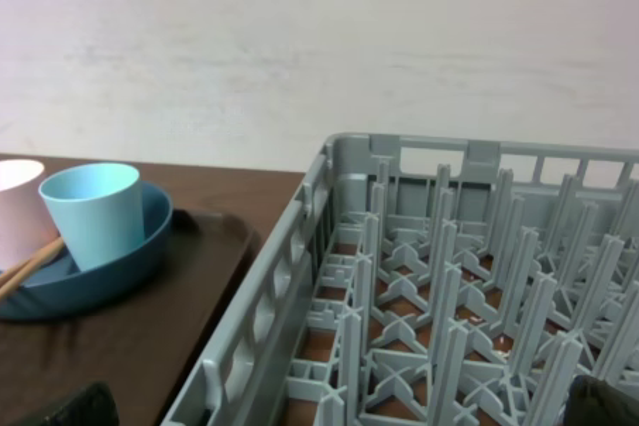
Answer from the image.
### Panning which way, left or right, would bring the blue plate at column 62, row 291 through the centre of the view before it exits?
Left.

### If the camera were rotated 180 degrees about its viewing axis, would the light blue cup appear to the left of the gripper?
No.

